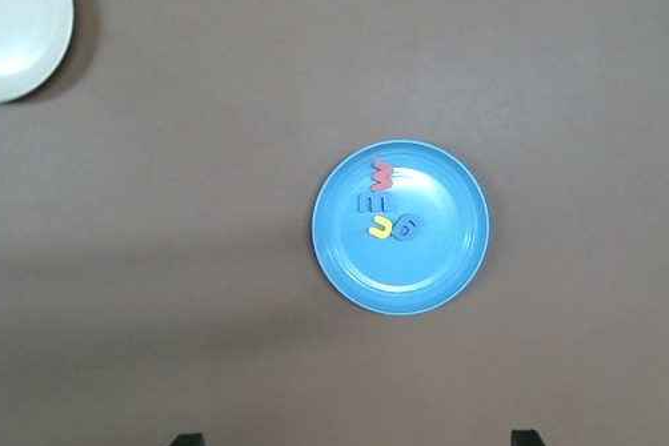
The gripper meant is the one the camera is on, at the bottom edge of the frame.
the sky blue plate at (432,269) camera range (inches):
23.7
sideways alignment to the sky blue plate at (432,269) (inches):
2.3 to the right
